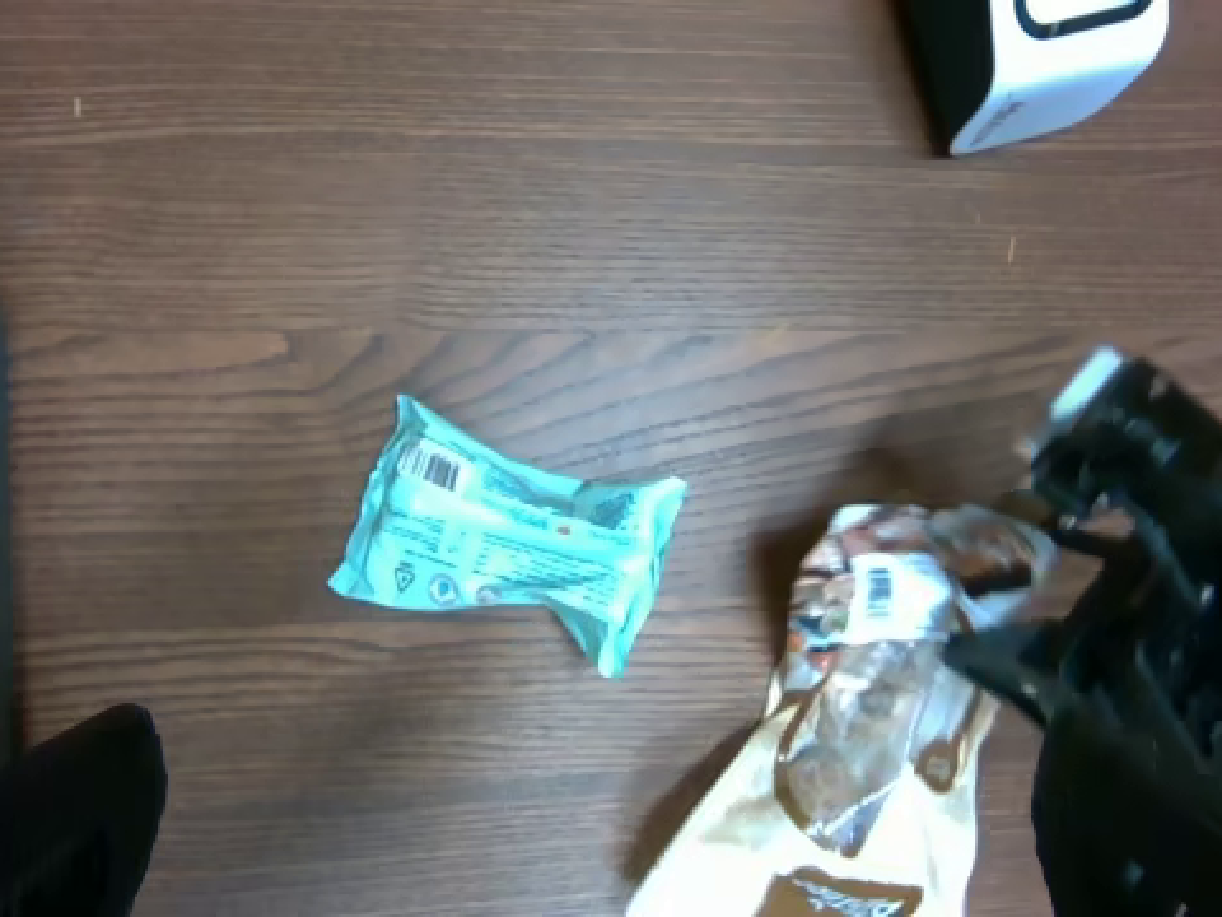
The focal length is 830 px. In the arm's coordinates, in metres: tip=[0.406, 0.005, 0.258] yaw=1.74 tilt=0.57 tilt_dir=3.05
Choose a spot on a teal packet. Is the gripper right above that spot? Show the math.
Teal packet: pixel (484, 531)
Going straight down, the gripper lands at: (488, 602)
Offset right in the picture ≈ -0.001 m
Offset up in the picture ≈ 0.028 m
Picture right, in the arm's axes = (cos(yaw), sin(yaw)) = (cos(1.74), sin(1.74)) = (-0.168, 0.986)
Picture up, in the arm's axes = (-sin(yaw), cos(yaw)) = (-0.986, -0.168)
Move = offset right × picture right + offset up × picture up = -0.001 × (-0.168, 0.986) + 0.028 × (-0.986, -0.168) = (-0.027, -0.006) m
New position = tip + move = (0.406, 0.005) + (-0.027, -0.006) = (0.379, -0.001) m
Distance to move = √((-0.027)² + (-0.006)²) = 0.028 m
Lined up (within 0.02 m)? 0.028 ≥ 0.02, so no
